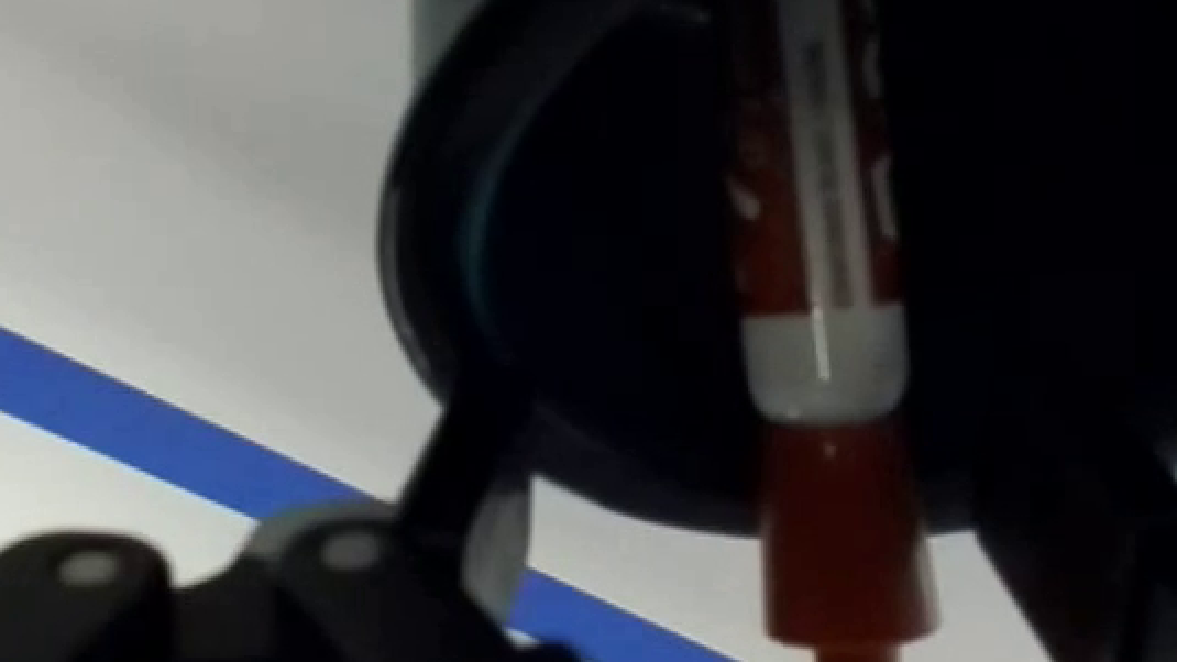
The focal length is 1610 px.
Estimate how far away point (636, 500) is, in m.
0.17
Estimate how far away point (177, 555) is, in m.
0.36
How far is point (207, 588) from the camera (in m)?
0.12
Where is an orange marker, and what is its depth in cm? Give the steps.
Position in the image: (808, 183)
Edge pixels: (739, 308), (901, 292)
Apparent span = √((901 − 739)² + (308 − 292)²) = 163 px
Actual span ≈ 1.6 cm
Depth = focal length × actual span ÷ apparent span = 1610 × 1.6 ÷ 163 = 15.8 cm
